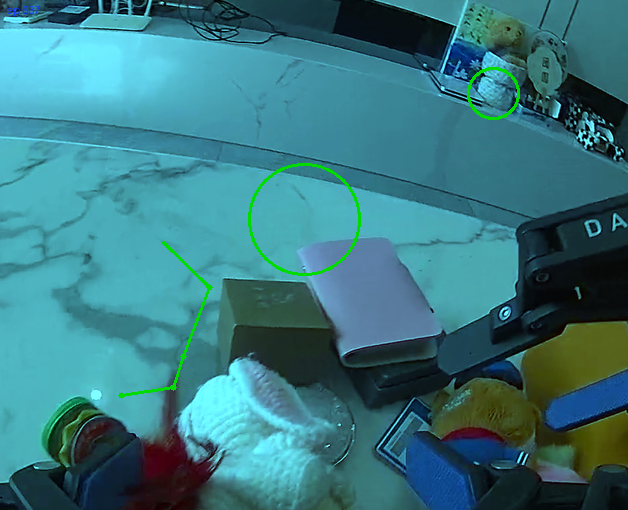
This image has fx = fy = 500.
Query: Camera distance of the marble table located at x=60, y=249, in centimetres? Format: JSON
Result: {"estimate_cm": 37}
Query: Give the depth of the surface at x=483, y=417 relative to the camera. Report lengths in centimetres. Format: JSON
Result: {"estimate_cm": 27}
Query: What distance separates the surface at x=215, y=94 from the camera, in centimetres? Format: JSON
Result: {"estimate_cm": 138}
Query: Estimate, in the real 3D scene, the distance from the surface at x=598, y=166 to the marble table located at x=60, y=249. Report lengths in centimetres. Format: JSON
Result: {"estimate_cm": 165}
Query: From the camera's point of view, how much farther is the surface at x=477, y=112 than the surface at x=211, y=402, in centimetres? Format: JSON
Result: {"estimate_cm": 118}
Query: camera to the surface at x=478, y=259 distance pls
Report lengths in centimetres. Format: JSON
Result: {"estimate_cm": 51}
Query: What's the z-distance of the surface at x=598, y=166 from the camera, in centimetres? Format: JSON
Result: {"estimate_cm": 149}
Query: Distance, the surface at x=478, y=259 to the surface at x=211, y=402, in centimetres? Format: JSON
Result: {"estimate_cm": 36}
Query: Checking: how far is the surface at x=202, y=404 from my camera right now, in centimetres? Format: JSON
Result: {"estimate_cm": 24}
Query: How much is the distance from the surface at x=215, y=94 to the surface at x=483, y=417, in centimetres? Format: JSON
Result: {"estimate_cm": 130}
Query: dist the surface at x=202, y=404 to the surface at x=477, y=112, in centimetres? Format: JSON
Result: {"estimate_cm": 139}
